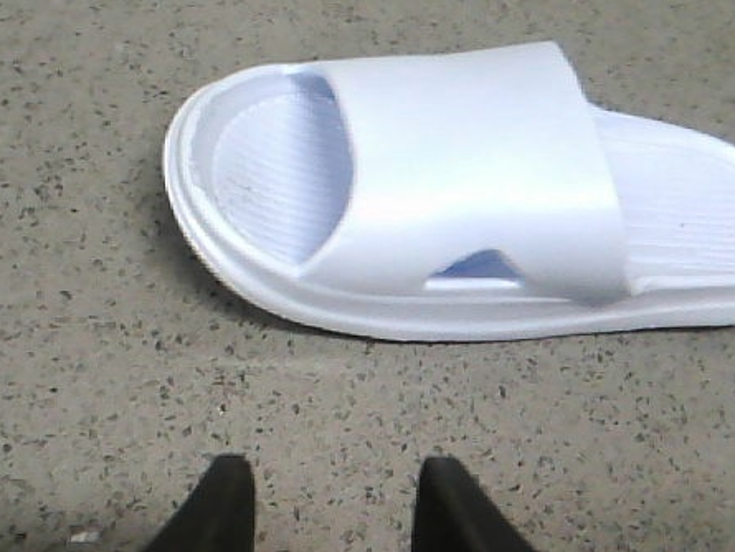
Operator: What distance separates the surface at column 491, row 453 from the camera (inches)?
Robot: 9.7 in
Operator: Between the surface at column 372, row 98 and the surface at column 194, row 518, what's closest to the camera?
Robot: the surface at column 194, row 518
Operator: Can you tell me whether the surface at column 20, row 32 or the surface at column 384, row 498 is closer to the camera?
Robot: the surface at column 384, row 498
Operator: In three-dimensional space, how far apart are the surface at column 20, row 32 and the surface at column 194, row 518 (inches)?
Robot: 9.0 in
